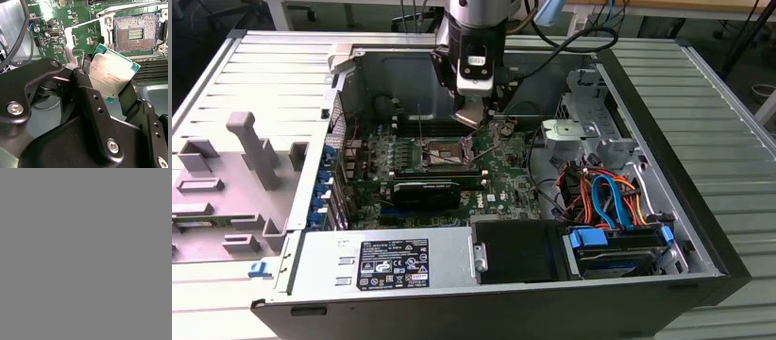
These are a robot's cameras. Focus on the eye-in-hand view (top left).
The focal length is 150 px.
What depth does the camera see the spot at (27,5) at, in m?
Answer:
about 0.184 m
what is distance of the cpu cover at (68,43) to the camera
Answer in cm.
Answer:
about 16.5 cm
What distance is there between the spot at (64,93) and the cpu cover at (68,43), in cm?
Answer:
about 7.0 cm
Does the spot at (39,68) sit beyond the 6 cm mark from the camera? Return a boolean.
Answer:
true
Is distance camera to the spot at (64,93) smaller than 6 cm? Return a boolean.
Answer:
false
